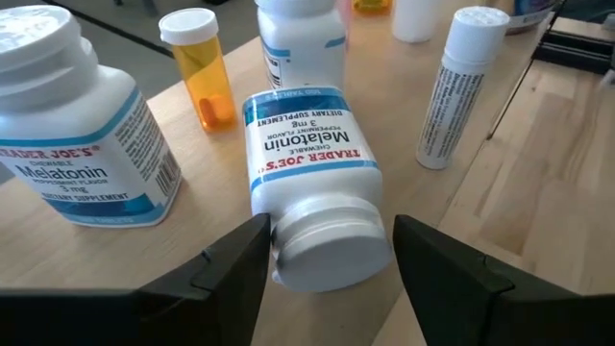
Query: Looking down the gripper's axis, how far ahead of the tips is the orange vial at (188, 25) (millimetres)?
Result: 52 mm
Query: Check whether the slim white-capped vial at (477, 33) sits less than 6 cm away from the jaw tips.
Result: No
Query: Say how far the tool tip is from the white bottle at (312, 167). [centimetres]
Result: 2.4 cm
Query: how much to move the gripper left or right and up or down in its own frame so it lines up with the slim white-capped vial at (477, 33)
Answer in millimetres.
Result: Right: 50 mm, then up: 66 mm
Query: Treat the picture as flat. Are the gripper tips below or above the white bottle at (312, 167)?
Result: Below
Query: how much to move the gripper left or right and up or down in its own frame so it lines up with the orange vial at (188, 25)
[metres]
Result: Left: 0.063 m, then up: 0.071 m
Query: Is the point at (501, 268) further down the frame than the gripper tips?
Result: Yes
